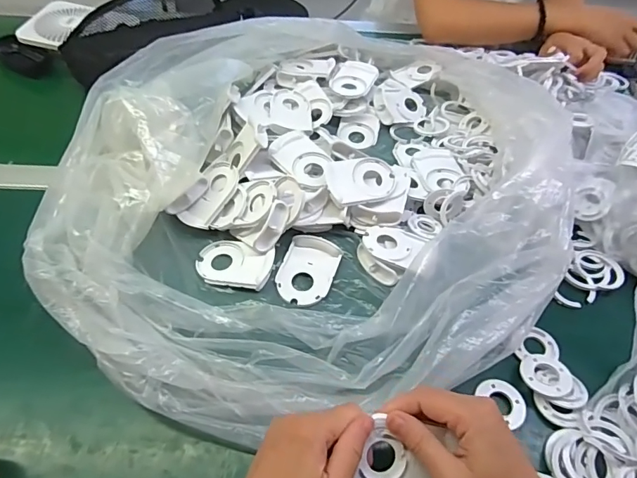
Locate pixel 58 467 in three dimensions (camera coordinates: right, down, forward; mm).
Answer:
(-208, 183, 359)

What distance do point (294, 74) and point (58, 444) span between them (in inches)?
21.81

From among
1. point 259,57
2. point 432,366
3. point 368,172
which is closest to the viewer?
point 432,366

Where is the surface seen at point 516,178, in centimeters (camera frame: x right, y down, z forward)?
(21.2, -6.4, 48.0)

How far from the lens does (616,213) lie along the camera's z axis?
0.513 metres

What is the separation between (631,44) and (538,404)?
2.159 feet

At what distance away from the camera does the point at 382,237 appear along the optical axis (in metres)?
0.506

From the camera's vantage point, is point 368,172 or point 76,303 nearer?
point 76,303

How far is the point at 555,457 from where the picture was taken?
0.373 meters

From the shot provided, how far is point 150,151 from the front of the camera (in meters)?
0.463

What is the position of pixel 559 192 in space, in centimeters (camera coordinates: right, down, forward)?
(25.0, -4.8, 46.5)

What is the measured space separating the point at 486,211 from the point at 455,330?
0.154 metres

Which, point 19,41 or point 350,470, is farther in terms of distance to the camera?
point 19,41

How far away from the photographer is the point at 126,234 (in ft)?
1.477

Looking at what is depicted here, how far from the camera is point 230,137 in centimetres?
58.2

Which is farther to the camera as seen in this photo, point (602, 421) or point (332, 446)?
point (602, 421)

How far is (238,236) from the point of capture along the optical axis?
51.1 cm

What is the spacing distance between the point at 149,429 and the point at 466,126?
0.549 metres

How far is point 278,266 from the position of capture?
493 millimetres

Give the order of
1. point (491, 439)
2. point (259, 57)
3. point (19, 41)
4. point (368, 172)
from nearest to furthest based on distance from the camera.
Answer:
point (491, 439) → point (368, 172) → point (259, 57) → point (19, 41)

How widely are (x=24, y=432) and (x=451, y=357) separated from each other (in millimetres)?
362

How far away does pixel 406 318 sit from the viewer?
0.426 meters
